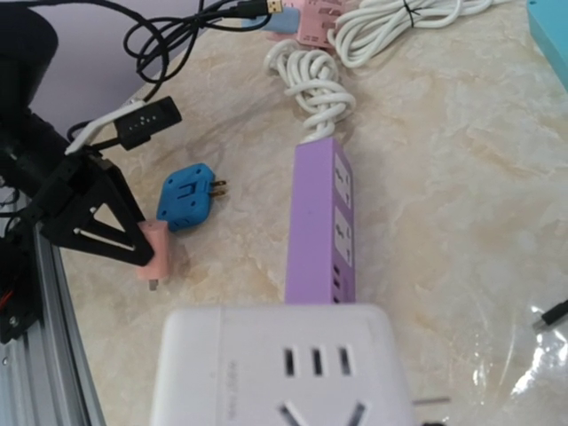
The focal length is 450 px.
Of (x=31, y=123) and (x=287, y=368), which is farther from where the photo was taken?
(x=31, y=123)

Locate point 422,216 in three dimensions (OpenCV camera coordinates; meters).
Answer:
(0.103, 0.002, 0.321)

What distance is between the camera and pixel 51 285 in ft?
1.62

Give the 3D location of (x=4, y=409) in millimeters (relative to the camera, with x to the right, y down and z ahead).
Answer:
(-294, 210, 417)

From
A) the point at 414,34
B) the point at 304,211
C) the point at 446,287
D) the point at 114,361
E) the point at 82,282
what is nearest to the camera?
the point at 446,287

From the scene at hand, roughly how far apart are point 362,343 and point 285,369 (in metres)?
0.02

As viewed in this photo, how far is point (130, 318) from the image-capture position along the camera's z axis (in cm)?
40.5

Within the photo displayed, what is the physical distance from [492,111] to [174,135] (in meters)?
0.36

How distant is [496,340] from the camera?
25.0 centimetres

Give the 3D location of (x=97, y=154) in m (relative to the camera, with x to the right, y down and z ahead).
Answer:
(-0.154, -0.049, 0.365)

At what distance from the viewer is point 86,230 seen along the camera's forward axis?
1.264 feet

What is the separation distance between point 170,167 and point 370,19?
0.882ft

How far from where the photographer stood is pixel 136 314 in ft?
1.32

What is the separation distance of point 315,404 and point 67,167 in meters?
0.29

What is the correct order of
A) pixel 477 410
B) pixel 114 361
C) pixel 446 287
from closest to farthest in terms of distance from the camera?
1. pixel 477 410
2. pixel 446 287
3. pixel 114 361

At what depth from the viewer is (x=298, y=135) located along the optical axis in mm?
431

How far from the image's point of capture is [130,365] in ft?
1.23

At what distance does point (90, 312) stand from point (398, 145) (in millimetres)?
339

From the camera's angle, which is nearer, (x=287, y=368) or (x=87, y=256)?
(x=287, y=368)

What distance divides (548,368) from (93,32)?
2.234 ft

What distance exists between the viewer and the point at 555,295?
0.807ft

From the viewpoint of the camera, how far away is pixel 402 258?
1.018 feet

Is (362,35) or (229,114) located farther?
(229,114)
